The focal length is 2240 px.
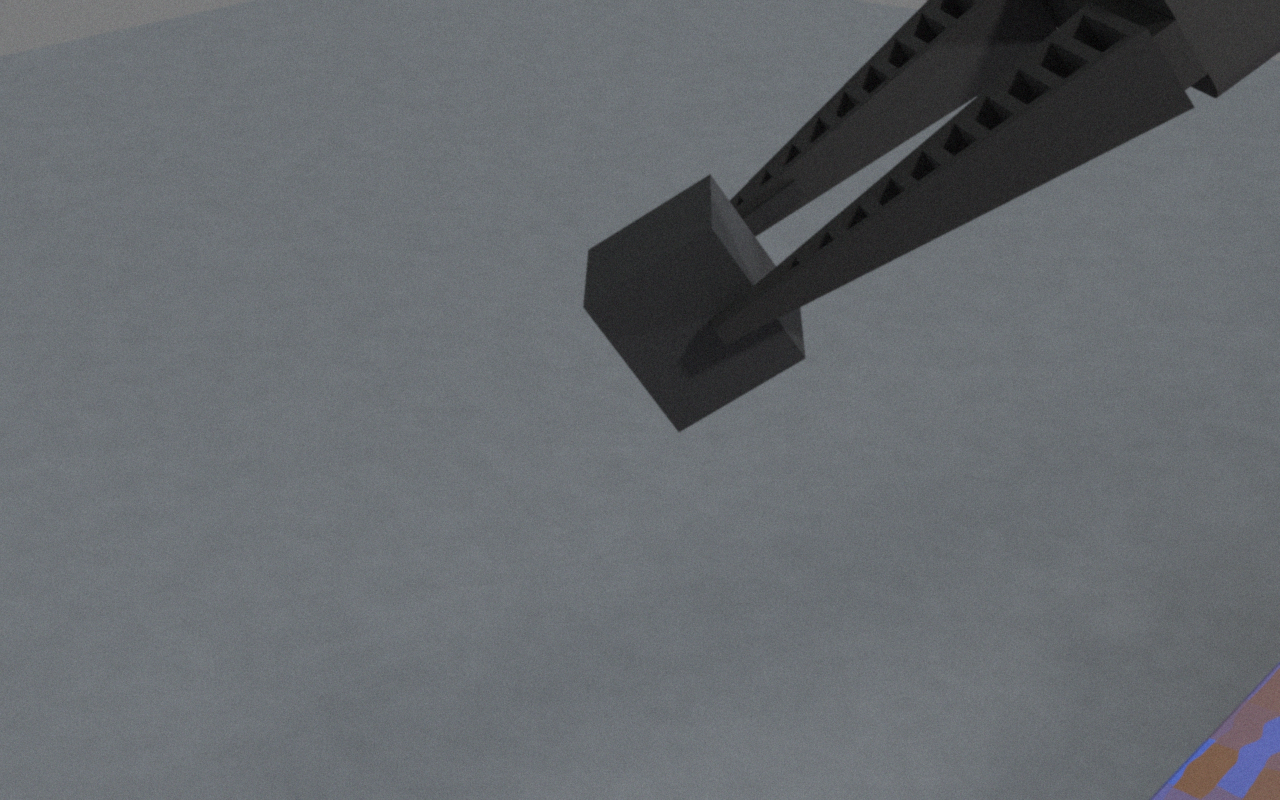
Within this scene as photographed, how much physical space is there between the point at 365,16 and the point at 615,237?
581.7cm

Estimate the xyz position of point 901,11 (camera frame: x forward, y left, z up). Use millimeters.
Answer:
(6269, -732, 1088)

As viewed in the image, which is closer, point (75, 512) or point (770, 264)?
point (770, 264)

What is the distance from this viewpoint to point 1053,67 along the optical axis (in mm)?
424

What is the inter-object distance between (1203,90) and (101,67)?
17.614 feet

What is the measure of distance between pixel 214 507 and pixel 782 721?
3.097ft

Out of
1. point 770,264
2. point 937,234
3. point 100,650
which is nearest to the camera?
point 937,234

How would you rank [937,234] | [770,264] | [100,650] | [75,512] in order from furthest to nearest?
[75,512] > [100,650] > [770,264] > [937,234]

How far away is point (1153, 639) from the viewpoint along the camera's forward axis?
2740 mm

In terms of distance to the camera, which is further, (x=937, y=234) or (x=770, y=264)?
(x=770, y=264)

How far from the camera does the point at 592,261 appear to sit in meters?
0.45

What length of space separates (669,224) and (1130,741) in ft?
7.14

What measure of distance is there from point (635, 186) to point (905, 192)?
165.04 inches

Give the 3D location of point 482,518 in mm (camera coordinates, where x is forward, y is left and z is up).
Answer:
(3053, 215, -162)

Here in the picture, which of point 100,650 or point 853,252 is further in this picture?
point 100,650

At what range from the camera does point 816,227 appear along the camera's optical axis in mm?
4333

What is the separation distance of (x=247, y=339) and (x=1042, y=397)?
4.265ft

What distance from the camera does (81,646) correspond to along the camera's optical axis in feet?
8.84

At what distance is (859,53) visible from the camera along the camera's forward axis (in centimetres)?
576.5

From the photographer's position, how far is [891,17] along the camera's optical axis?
6191mm

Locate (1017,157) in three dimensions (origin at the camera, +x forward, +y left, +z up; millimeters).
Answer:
(410, -69, 44)

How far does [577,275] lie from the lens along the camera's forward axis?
404.2 centimetres

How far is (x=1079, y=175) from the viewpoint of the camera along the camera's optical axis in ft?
15.42
